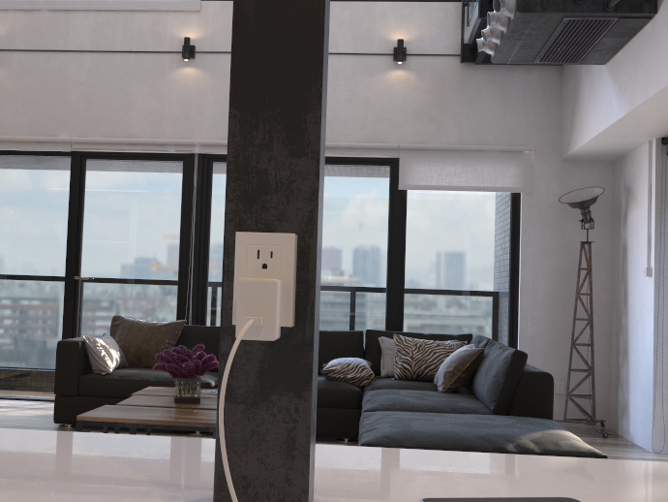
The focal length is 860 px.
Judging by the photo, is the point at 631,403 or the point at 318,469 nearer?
the point at 318,469

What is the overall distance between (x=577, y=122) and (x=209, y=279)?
306cm

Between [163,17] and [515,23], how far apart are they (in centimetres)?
330

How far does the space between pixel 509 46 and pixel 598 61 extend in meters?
0.66

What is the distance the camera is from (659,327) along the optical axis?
5.70m

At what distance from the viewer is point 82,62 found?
6962 millimetres

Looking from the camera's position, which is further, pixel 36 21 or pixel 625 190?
pixel 36 21

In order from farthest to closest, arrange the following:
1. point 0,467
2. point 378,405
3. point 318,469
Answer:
point 378,405 → point 318,469 → point 0,467

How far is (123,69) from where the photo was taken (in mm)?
6945

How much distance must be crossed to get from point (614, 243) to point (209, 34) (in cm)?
359

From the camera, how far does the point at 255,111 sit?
914mm

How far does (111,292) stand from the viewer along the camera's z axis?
6.93m

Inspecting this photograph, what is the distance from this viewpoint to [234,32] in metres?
0.92

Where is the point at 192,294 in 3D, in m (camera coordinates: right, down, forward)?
(-1.14, 0.35, 6.85)

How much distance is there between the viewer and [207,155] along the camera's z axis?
22.7ft

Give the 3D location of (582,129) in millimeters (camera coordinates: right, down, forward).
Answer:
(1737, -852, 6099)

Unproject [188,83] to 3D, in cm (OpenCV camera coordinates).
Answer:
(-118, -136, 692)

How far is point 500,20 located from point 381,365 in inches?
97.8

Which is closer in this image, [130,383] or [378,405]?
[378,405]

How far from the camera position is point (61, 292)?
22.8 ft

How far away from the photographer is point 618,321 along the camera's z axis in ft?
21.3

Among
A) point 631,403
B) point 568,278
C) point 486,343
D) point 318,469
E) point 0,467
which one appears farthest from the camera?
point 568,278

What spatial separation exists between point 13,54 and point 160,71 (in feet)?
4.11
